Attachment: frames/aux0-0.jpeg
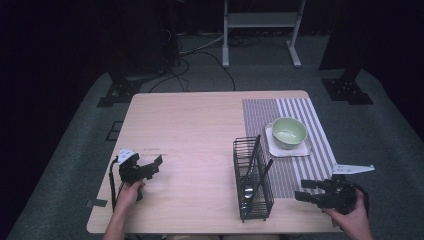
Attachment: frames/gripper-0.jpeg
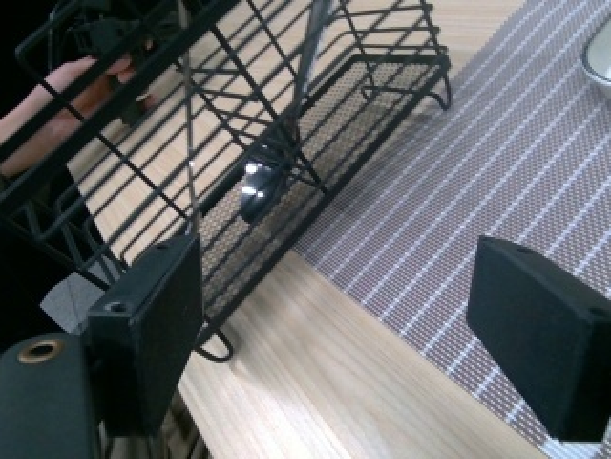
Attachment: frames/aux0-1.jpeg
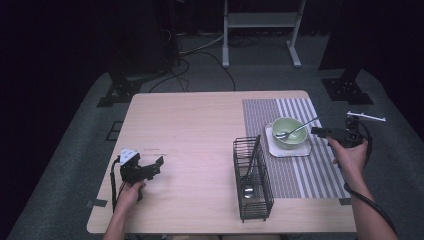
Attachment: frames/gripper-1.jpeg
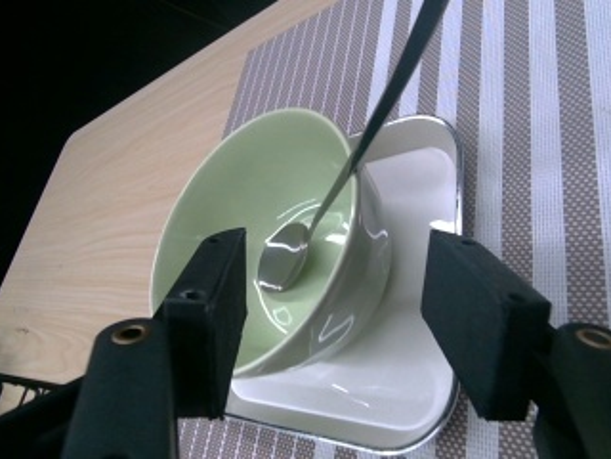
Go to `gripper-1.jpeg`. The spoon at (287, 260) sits 0.214 m from the camera.
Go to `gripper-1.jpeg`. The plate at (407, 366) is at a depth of 0.176 m.
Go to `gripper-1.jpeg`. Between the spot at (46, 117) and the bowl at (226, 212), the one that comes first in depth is the bowl at (226, 212).
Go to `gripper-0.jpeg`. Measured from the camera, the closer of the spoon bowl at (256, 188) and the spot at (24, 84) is the spoon bowl at (256, 188).
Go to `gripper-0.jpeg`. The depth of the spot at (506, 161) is 0.206 m.
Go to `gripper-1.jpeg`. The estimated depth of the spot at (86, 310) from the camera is 0.403 m.
